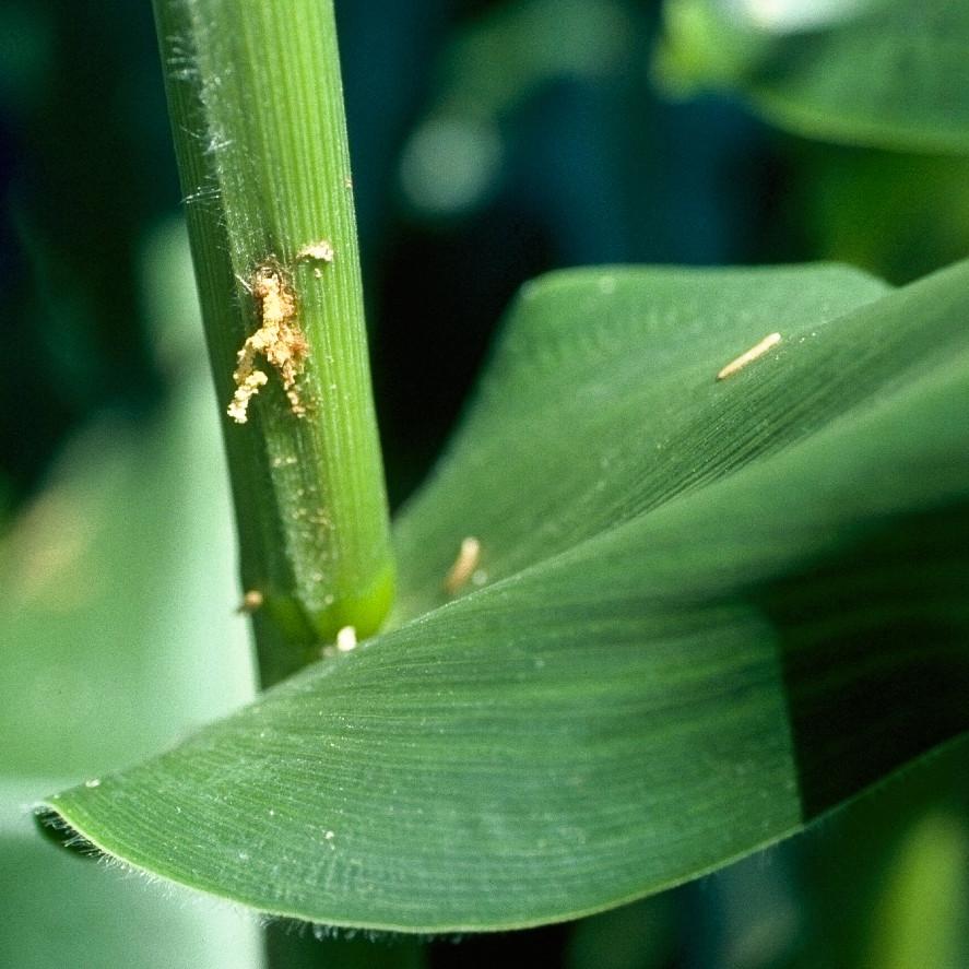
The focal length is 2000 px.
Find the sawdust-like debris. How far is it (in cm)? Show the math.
Location: (270, 343)
Endpoints: (244, 423), (280, 267)
Size in pixels = √((280 - 244)² + (423 - 267)²) = 160 px
Real size ≈ 1.8 cm
Distance from the camera = focal length · real size / size in pixels = 2000 · 1.8 / 160 = 22.5 cm
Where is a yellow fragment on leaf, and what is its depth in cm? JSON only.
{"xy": [749, 356], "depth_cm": 24.6}
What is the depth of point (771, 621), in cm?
19.6
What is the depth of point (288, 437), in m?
0.235
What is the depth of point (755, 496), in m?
0.188
